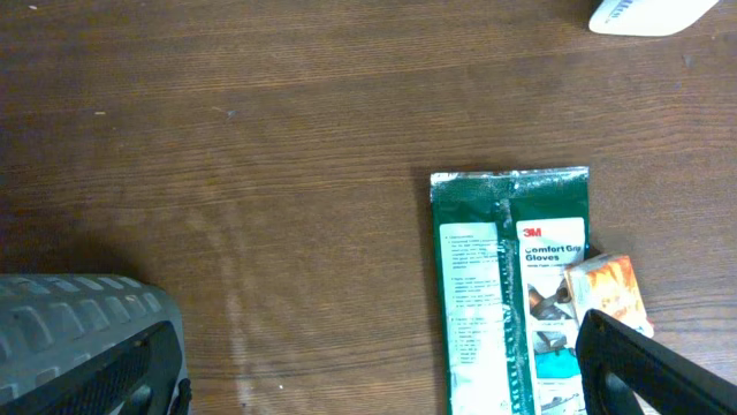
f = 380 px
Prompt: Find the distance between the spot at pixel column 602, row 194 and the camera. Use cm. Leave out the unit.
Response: 34.2

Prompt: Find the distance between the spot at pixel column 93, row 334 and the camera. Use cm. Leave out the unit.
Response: 22.6

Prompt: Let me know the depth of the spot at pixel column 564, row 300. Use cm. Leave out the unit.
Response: 32.2

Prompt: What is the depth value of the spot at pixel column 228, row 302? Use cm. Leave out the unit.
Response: 33.9

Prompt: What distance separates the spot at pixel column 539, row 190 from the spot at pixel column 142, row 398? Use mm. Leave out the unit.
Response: 327

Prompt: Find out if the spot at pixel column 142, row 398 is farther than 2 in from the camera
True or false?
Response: true

